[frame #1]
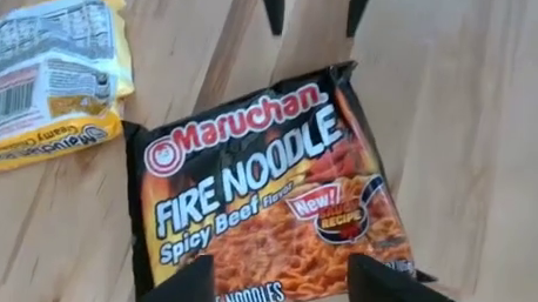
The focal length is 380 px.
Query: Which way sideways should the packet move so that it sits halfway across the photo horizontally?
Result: right
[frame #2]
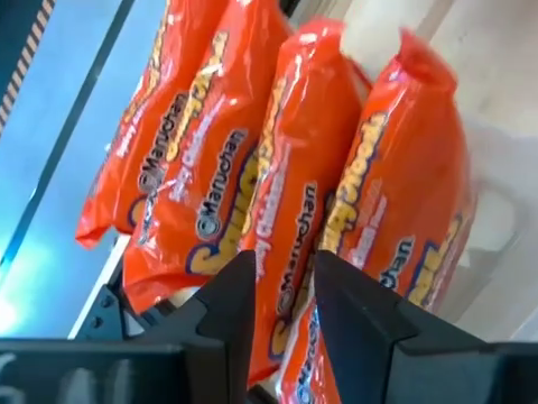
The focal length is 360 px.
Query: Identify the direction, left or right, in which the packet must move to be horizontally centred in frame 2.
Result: right
